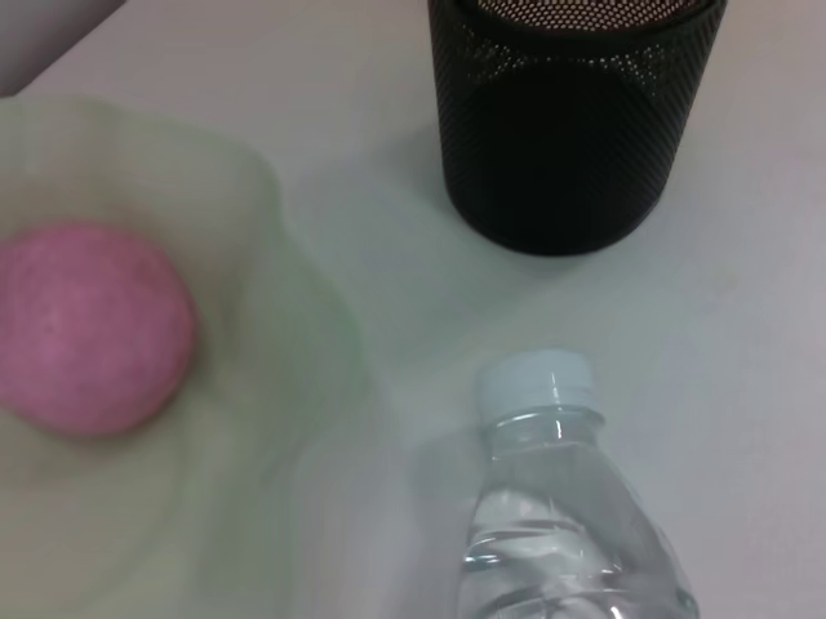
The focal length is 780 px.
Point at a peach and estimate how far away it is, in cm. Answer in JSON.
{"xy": [84, 329], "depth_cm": 22.2}
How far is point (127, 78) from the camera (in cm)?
33.1
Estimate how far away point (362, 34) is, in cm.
32.8
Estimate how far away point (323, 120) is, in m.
0.311
